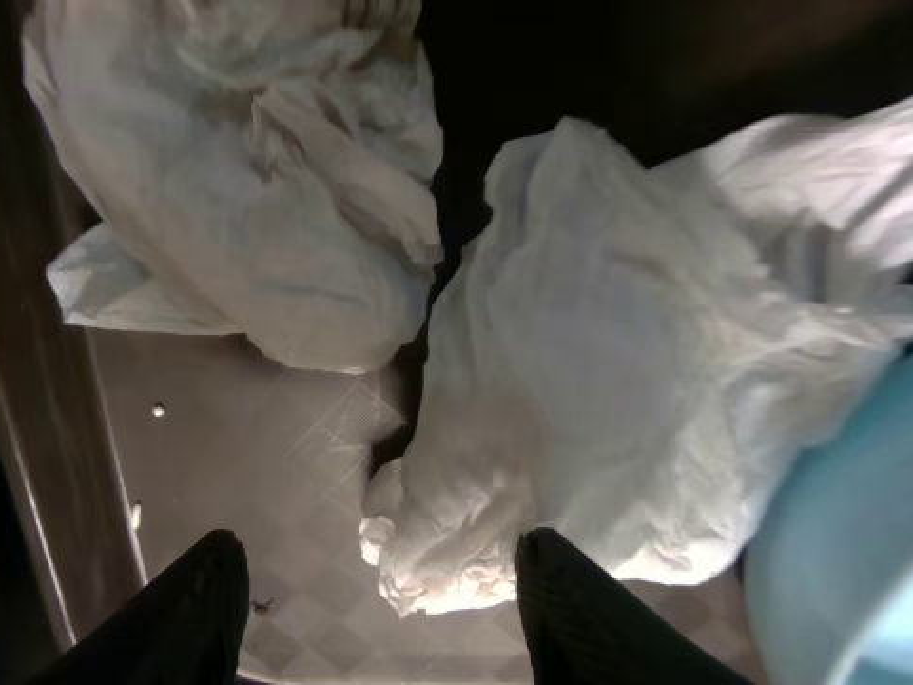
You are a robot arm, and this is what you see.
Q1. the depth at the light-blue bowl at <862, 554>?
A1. ~91 millimetres

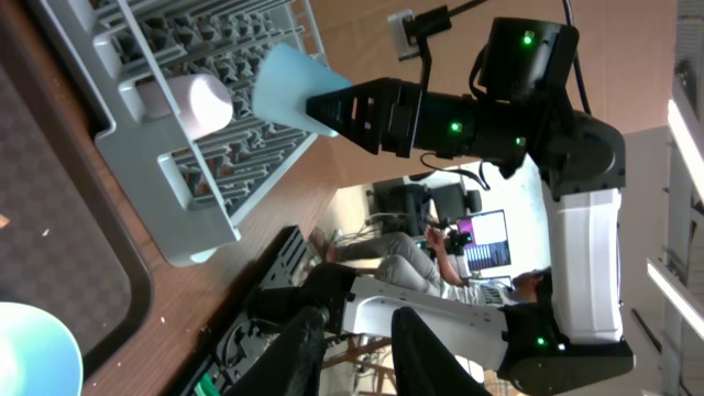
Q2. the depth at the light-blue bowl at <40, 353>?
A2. ~253 millimetres

